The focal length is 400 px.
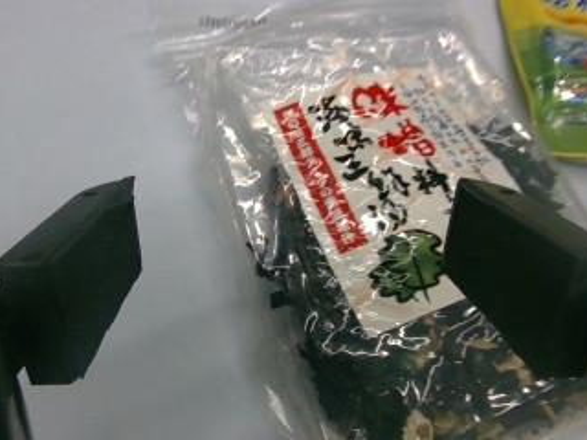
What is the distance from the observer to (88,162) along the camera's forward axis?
18.2cm

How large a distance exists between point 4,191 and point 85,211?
12.2 centimetres

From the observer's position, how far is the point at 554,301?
0.077 m

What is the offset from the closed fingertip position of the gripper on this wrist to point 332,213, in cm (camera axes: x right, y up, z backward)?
(1.9, -0.2, -6.7)

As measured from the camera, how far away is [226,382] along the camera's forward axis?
6.17 inches

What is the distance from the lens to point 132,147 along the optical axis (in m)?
0.189

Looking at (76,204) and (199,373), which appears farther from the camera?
(199,373)

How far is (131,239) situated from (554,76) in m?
0.259

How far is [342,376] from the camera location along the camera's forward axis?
14.7cm

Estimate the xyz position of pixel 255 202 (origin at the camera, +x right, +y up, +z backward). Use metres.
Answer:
(-0.018, 0.008, -0.189)

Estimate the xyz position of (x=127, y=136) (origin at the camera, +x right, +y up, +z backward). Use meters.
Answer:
(-0.082, 0.041, -0.191)

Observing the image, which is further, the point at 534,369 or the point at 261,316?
the point at 261,316

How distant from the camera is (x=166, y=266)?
0.170 meters

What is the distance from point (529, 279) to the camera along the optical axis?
83 mm

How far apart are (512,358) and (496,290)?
0.084 meters

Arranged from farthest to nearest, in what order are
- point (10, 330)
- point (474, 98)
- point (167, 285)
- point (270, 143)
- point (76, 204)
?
point (474, 98), point (270, 143), point (167, 285), point (76, 204), point (10, 330)

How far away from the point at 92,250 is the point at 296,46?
0.195 metres

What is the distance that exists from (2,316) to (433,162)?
0.178m

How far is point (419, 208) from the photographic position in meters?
0.178

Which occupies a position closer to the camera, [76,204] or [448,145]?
[76,204]

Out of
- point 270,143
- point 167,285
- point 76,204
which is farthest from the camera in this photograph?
point 270,143

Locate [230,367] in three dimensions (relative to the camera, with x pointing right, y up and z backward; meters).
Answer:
(-0.026, -0.060, -0.159)

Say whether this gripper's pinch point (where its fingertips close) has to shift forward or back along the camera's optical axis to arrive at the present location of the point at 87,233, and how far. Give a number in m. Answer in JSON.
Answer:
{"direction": "back", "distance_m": 0.032}

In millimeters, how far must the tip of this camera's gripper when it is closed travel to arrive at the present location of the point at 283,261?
62

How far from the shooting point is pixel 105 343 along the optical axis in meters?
0.153

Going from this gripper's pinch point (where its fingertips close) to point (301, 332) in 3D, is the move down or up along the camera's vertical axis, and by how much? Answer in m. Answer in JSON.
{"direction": "down", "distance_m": 0.048}

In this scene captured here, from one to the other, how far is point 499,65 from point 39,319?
0.290 m
